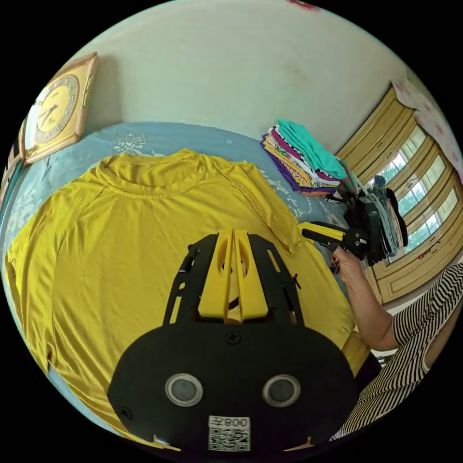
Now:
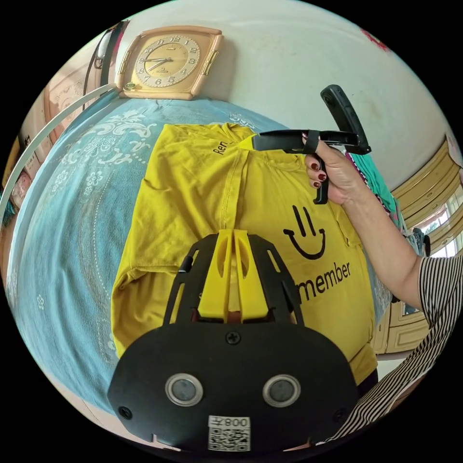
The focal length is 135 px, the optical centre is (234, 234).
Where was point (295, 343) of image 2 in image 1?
on the gripper
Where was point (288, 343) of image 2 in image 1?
on the gripper
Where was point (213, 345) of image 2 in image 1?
on the gripper
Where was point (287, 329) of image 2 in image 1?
on the gripper
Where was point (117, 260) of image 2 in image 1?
out of view
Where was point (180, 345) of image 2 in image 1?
on the gripper
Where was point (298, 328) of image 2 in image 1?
on the gripper
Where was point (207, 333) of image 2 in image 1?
on the gripper
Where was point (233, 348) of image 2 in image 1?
on the gripper
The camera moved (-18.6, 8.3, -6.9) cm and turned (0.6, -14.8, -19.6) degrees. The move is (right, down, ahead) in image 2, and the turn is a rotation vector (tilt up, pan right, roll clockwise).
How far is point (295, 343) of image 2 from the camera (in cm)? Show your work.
In image 1: it moves with the camera, so can't triangulate
Depth ~ 4.3 cm
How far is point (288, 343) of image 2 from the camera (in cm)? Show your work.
In image 1: it moves with the camera, so can't triangulate
Depth ~ 4.3 cm
